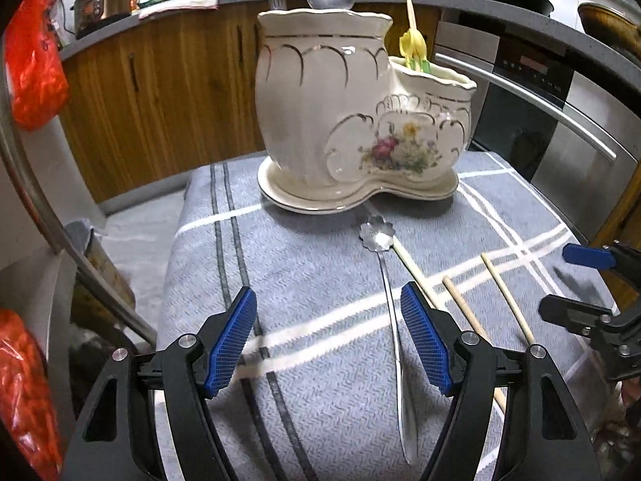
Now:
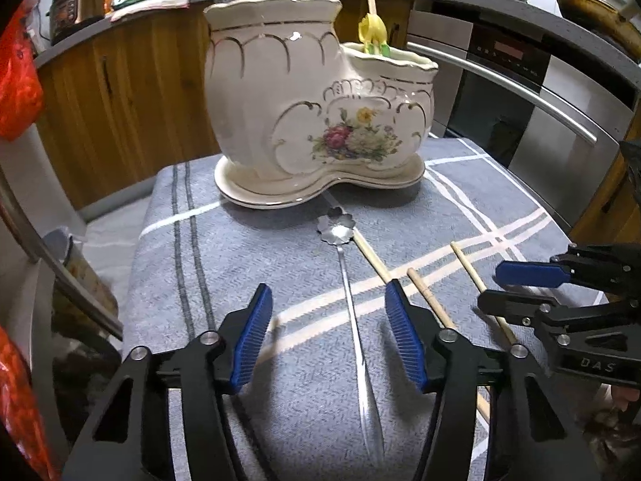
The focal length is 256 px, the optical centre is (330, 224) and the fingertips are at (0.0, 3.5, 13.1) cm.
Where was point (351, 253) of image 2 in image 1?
[391, 260]
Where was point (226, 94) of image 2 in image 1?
[281, 101]
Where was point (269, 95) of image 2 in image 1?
[325, 105]
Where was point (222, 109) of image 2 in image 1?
[275, 115]
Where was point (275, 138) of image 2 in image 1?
[328, 147]
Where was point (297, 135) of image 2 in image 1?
[349, 145]
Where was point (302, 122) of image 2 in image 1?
[355, 133]
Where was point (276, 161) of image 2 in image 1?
[327, 169]
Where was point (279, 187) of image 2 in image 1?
[324, 193]
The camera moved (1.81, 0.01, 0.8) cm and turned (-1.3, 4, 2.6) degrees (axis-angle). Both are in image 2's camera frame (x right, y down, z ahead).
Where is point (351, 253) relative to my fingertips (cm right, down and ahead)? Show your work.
Match in image 1: (391, 260)
Lens distortion: small
Without the rotation = (391, 260) rotated by (1.3, -4, -2.6) degrees = (374, 251)
Parallax in x = 374 - 351 = 23 px
Pixels from centre = 374 - 330 = 44 px
Depth = (focal length * move right - pixels from centre * move ahead) / parallax = (256 * 1.81 - 44 * 0.8) / 23 = (463.36 - 35.2) / 23 = 428.16 / 23 = 18.6 cm
Right of the camera = (x - centre x) * depth / focal length = (351 - 330) * 18.6 / 256 = 1.5 cm
Down from the camera = (y - centre y) * depth / focal length = (253 - 224) * 18.6 / 256 = 2.1 cm
From the fingertips = (right, down, depth) - fingertips = (1.5, 2.1, 18.6) - (0.0, 3.5, 13.1) = (1.5, -1.4, 5.5) cm
Would the fingertips close on that exact spot? no
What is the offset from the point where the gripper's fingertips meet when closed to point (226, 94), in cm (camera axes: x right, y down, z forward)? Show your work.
Match in image 1: (281, 101)
Lens distortion: too large to triangulate
Depth: about 12.1 cm
Right of the camera: about -5.8 cm
Down from the camera: about -7.3 cm
From the fingertips = (right, down, depth) - fingertips = (-5.8, -7.3, 12.1) - (0.0, 3.5, 13.1) = (-5.8, -10.8, -1.0) cm
Would the fingertips close on that exact spot? no
